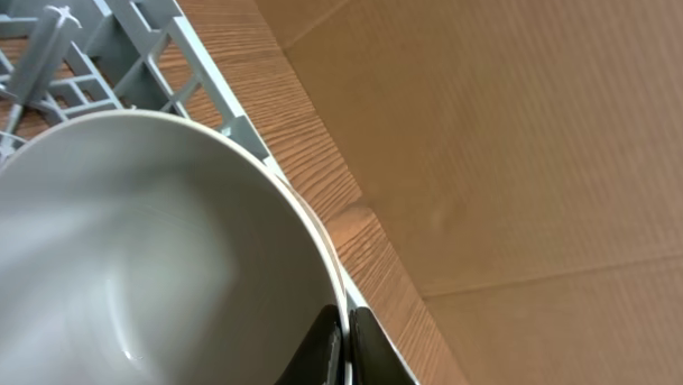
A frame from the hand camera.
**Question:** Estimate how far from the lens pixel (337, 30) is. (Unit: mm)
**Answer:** Maybe 420 millimeters.

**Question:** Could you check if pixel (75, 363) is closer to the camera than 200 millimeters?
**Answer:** yes

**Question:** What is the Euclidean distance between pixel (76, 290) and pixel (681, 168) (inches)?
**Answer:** Estimated: 18.2 inches.

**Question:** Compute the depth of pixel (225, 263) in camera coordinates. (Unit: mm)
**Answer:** 125 millimeters from the camera.

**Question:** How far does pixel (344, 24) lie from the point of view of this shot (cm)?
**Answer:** Depth: 41.4 centimeters.

